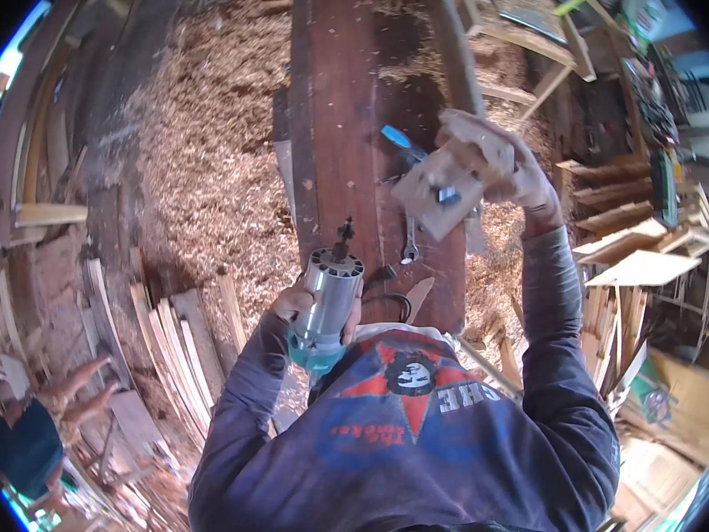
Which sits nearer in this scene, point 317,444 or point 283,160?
point 317,444

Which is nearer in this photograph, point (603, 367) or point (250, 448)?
point (250, 448)

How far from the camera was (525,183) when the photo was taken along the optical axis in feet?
0.740

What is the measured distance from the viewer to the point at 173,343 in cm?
125.5

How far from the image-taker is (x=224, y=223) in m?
1.297

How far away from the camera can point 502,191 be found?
237mm

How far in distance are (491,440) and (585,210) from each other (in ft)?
6.608

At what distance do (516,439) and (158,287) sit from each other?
1734 millimetres

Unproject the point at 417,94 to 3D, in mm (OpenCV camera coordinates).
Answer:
(161, -444, 587)

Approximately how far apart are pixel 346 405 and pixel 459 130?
1.106 feet

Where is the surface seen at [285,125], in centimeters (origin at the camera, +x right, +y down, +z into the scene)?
(-16.9, -34.0, 58.3)

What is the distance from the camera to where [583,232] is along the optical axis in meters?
1.535

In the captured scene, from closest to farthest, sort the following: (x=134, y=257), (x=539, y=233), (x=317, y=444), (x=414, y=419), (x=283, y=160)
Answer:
1. (x=317, y=444)
2. (x=414, y=419)
3. (x=539, y=233)
4. (x=283, y=160)
5. (x=134, y=257)

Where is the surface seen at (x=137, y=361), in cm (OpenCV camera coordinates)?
(-157.9, 68.1, 140.9)

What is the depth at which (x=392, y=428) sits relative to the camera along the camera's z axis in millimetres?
248

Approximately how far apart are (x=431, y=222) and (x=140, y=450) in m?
2.570

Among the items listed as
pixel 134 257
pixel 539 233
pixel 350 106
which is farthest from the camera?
pixel 134 257

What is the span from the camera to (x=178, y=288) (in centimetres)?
133.3

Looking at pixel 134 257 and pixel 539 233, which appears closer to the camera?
pixel 539 233

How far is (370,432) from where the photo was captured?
245 millimetres

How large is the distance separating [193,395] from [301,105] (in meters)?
1.603

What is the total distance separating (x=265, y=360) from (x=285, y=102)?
583mm

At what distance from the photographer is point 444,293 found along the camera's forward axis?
659 millimetres
